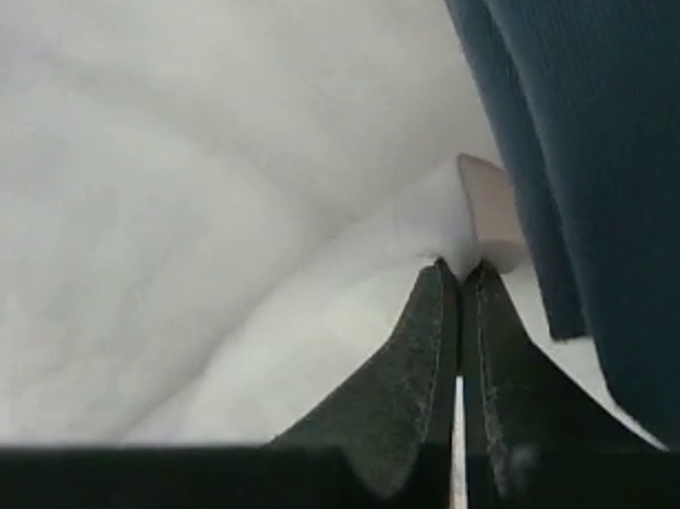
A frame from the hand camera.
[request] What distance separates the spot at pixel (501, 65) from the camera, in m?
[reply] About 0.102 m
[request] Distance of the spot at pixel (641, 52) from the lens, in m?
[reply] About 0.087 m
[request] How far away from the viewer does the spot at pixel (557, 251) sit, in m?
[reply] About 0.105 m
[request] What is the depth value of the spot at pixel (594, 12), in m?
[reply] About 0.089 m
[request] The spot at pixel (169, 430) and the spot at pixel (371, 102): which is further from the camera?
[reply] The spot at pixel (169, 430)
